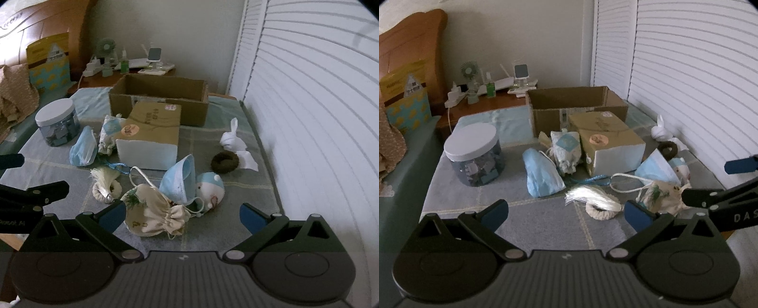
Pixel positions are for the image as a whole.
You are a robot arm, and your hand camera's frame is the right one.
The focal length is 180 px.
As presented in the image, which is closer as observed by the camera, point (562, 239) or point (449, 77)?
point (562, 239)

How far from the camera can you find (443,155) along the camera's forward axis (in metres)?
0.336

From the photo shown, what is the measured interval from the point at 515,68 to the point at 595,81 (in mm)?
475

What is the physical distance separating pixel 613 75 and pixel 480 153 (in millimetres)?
732

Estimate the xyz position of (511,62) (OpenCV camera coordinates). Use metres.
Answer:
(-0.326, -0.525, 0.887)

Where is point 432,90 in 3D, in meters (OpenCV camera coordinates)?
(-0.665, -0.320, 0.650)

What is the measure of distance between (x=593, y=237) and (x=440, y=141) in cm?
75.7

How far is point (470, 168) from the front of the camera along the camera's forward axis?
248 mm

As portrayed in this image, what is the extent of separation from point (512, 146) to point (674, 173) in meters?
0.311

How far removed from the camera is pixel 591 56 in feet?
3.154

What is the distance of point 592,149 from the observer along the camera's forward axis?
26.0 centimetres

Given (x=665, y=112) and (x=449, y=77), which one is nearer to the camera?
(x=665, y=112)

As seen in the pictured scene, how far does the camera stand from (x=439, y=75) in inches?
25.88

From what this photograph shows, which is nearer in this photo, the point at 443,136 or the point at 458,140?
the point at 458,140

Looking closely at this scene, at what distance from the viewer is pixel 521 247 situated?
0.193 m

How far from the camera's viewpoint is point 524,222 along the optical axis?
0.222 meters

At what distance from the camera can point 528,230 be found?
8.39 inches
